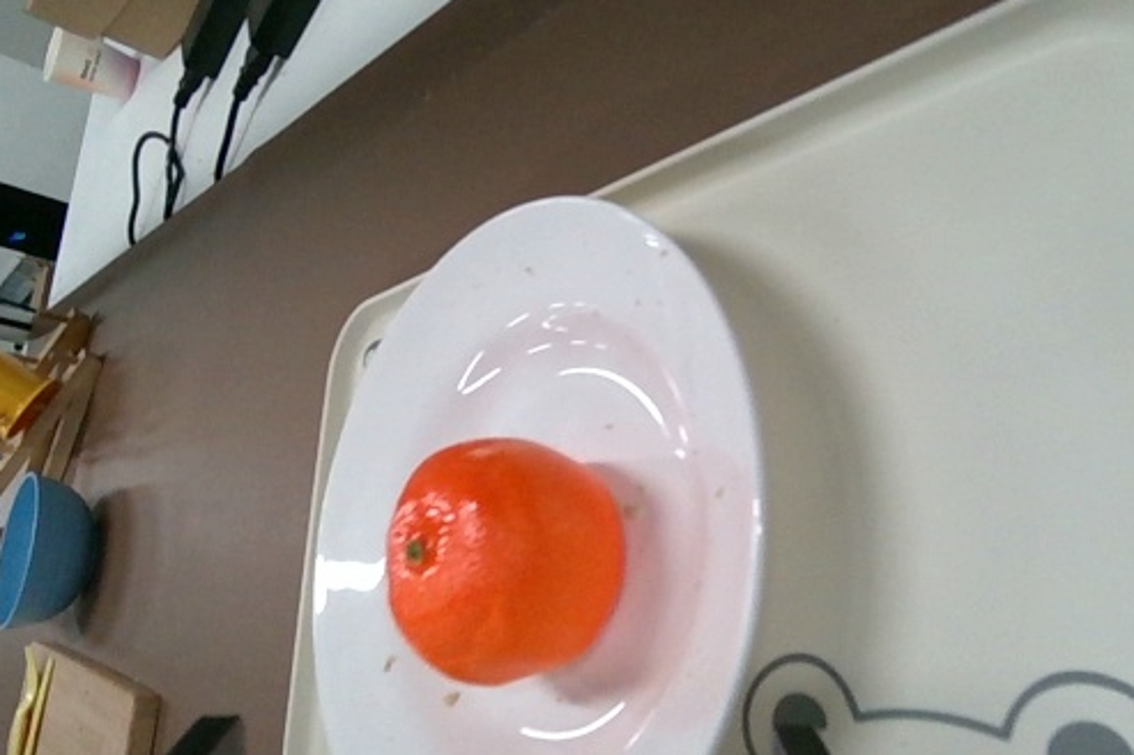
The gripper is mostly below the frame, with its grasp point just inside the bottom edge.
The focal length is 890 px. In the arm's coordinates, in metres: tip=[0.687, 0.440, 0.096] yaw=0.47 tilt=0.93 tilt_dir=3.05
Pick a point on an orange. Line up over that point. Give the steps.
Orange: at (504, 553)
Where the gripper would land: (807, 731)
Gap right in the image ~ -0.053 m
Gap up in the image ~ 0.046 m
Image right, in the arm's axes = (cos(yaw), sin(yaw)) = (cos(0.47), sin(0.47)) = (0.892, 0.453)
Image up, in the arm's axes = (-sin(yaw), cos(yaw)) = (-0.453, 0.892)
Move = gap right * image right + gap up * image up = -0.053 * (0.892, 0.453) + 0.046 * (-0.453, 0.892) = (-0.068, 0.017) m
New position = tip + move = (0.687, 0.440) + (-0.068, 0.017) = (0.619, 0.457) m
Distance to move = sqrt((-0.068)**2 + 0.017**2) = 0.070 m
Lined up before the move (within 0.02 m)? 0.070 >= 0.02, so no
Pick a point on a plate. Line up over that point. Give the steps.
Plate: at (564, 328)
Where the gripper would land: (807, 731)
Gap right in the image ~ -0.073 m
Gap up in the image ~ 0.132 m
Image right, in the arm's axes = (cos(yaw), sin(yaw)) = (cos(0.47), sin(0.47)) = (0.892, 0.453)
Image up, in the arm's axes = (-sin(yaw), cos(yaw)) = (-0.453, 0.892)
Move = gap right * image right + gap up * image up = -0.073 * (0.892, 0.453) + 0.132 * (-0.453, 0.892) = (-0.125, 0.085) m
New position = tip + move = (0.687, 0.440) + (-0.125, 0.085) = (0.562, 0.525) m
Distance to move = sqrt((-0.125)**2 + 0.085**2) = 0.151 m
Lined up before the move (within 0.02 m)? 0.151 >= 0.02, so no
